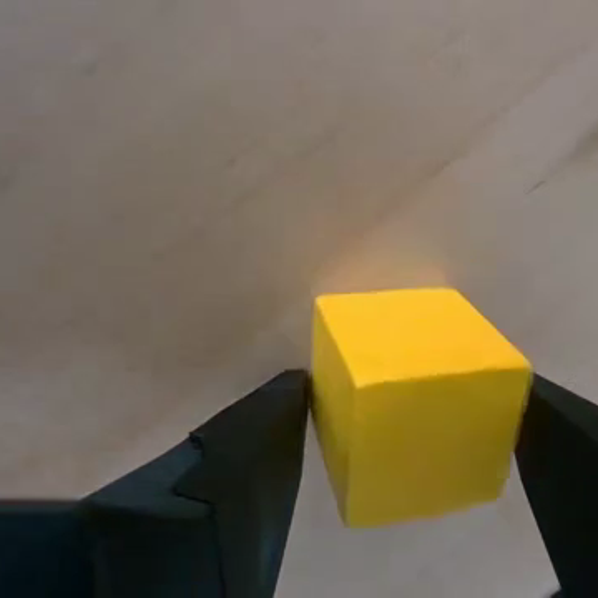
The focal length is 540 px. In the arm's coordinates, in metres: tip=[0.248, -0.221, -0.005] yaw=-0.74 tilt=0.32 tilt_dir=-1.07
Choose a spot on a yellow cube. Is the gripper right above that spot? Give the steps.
Yellow cube: pixel (421, 374)
Spot straight below the gripper: (417, 397)
Gap right in the picture ≈ -0.009 m
Gap up in the picture ≈ 0.020 m
Picture right, in the arm's axes = (cos(yaw), sin(yaw)) = (cos(-0.74), sin(-0.74)) = (0.738, -0.674)
Picture up, in the arm's axes = (-sin(yaw), cos(yaw)) = (0.674, 0.738)
Move = gap right * picture right + gap up * picture up = -0.009 * (0.738, -0.674) + 0.020 * (0.674, 0.738) = (0.007, 0.021) m
Goal = tip + move = (0.248, -0.221) + (0.007, 0.021) = (0.255, -0.200) m
Length of the move = sqrt(0.007^2 + 0.021^2) = 0.022 m
Lined up (within 0.02 m)? 0.022 >= 0.02, so no
